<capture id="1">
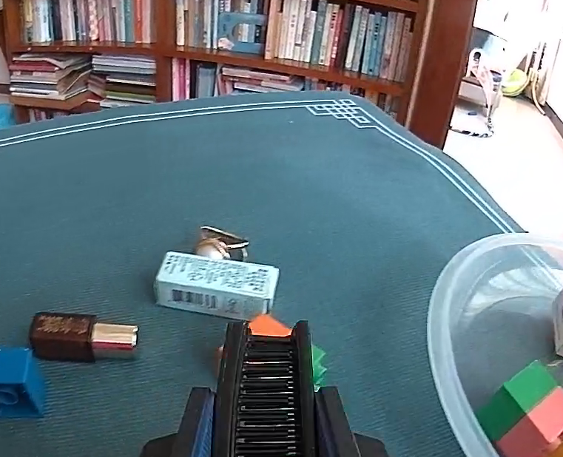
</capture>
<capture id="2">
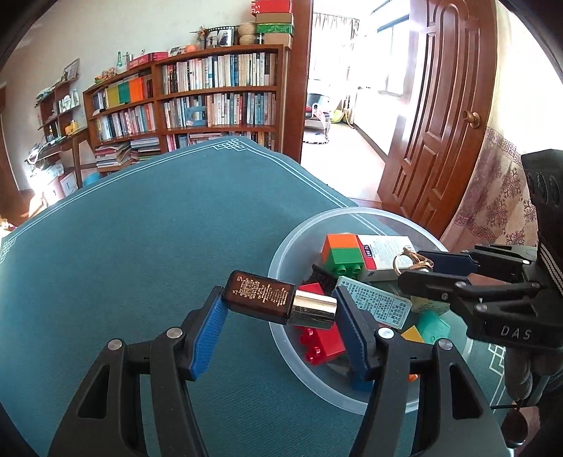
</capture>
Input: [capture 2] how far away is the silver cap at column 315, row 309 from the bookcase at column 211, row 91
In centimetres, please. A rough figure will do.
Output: 135
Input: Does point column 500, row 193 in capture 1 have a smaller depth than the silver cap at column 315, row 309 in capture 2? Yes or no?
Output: no
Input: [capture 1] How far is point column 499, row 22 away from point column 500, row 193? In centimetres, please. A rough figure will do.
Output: 250
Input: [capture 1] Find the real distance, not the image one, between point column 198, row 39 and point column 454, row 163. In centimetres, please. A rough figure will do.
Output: 118
